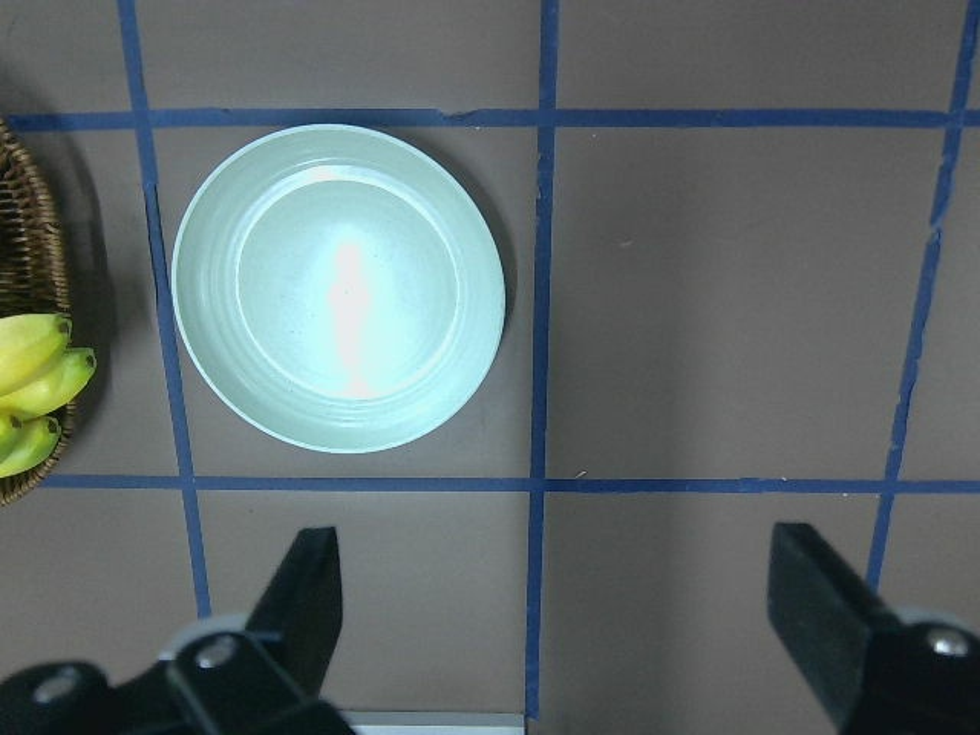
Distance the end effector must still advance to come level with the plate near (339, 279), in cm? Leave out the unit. 29.4
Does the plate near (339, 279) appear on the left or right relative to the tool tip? left
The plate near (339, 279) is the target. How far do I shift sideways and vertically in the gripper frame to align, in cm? 11.9 to the left, then 3.2 up
